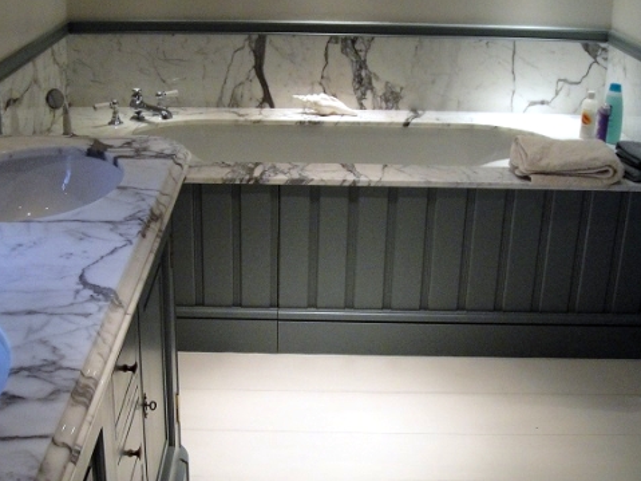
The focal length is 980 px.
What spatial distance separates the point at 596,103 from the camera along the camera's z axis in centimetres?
338

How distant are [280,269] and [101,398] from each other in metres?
1.77

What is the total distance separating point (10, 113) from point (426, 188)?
3.93 feet

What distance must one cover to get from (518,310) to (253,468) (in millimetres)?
998

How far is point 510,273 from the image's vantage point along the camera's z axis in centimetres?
289

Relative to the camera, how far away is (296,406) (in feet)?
8.73

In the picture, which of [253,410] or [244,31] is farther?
[244,31]

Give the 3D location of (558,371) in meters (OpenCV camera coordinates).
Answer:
(0.70, 0.39, 2.91)

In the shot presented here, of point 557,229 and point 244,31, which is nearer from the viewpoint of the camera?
point 557,229

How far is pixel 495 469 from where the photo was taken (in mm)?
2417

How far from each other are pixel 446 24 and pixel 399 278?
3.66ft

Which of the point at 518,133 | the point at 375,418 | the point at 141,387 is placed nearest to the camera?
the point at 141,387

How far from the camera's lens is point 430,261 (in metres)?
2.88

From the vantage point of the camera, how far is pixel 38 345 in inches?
44.9

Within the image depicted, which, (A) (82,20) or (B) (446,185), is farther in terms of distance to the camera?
(A) (82,20)

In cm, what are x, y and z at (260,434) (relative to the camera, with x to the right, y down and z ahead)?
(-16, 50, 252)

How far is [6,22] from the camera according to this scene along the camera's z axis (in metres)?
2.78

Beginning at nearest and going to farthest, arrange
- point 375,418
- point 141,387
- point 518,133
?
point 141,387
point 375,418
point 518,133

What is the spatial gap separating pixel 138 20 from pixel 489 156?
4.40 ft

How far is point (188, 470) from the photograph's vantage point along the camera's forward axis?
2245 millimetres

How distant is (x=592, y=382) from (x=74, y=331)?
2.02 metres

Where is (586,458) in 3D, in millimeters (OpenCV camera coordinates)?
(671, 550, 2478)

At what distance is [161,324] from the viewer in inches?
75.2
